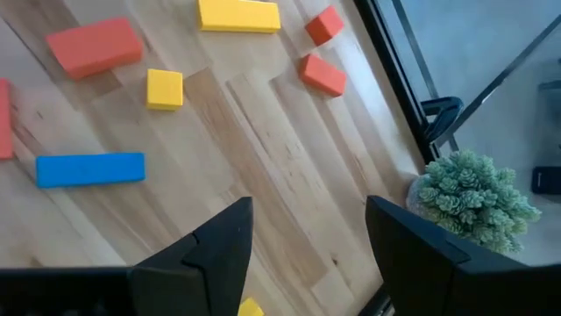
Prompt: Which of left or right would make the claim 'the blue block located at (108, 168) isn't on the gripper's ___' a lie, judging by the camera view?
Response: left

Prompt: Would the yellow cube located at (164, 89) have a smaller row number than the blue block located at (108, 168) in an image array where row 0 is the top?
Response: yes

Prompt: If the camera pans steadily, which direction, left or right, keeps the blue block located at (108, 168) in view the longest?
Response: left

